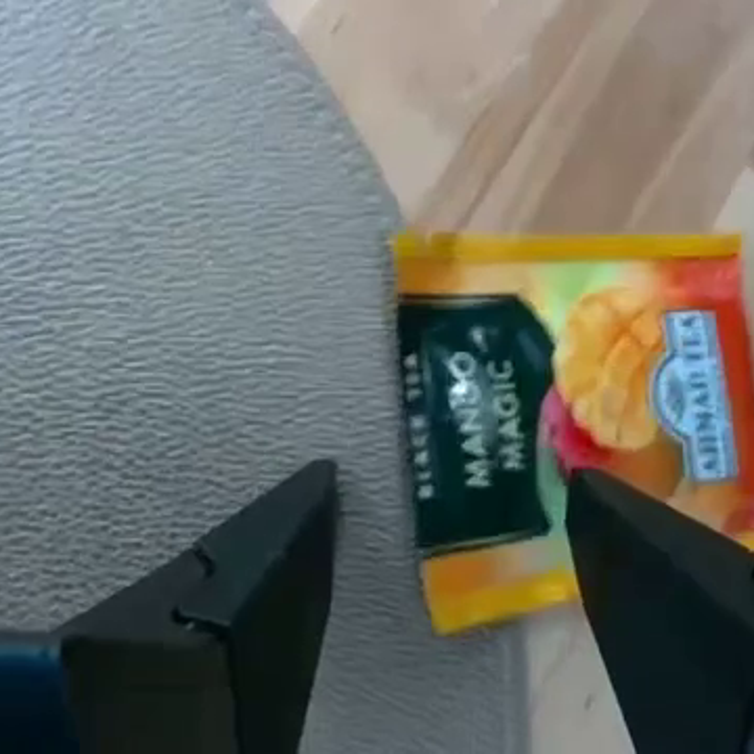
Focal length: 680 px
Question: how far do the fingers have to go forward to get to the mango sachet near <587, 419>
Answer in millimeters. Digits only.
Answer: 18

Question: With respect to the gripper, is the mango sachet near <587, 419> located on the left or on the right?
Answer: right

